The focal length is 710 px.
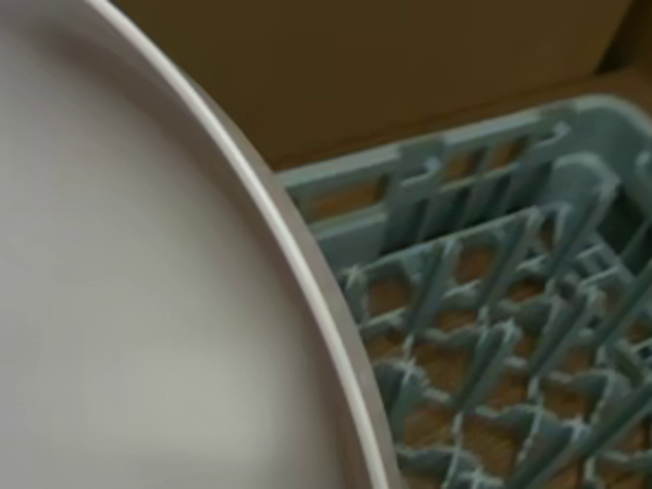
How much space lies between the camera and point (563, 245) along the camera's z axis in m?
0.424

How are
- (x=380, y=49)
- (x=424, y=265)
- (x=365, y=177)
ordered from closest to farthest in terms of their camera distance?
(x=365, y=177), (x=424, y=265), (x=380, y=49)

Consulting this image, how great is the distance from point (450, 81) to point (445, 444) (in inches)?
10.68

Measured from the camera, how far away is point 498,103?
1.811 feet

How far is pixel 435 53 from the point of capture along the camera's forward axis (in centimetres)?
48.1

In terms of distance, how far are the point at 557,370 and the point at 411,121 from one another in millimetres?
220

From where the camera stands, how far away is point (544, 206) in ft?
1.438

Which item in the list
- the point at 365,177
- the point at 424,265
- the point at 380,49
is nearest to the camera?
the point at 365,177

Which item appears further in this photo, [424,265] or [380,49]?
[380,49]

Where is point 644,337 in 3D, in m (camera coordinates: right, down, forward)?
(0.190, 0.055, 0.403)

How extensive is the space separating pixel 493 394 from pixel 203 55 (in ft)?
0.781

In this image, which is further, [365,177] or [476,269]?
[476,269]

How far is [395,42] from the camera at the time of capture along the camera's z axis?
1.490ft

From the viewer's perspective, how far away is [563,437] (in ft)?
1.126

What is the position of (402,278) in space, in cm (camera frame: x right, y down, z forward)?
(4.4, 1.9, 40.2)

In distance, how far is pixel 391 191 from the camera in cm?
37.3

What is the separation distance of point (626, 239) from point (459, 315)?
0.120m

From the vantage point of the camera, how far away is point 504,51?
0.518 metres

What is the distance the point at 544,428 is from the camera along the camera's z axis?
0.351 meters

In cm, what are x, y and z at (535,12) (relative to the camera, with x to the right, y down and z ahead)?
(15.1, -16.7, 50.2)

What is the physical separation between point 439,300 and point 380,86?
167mm

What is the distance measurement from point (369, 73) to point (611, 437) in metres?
0.267
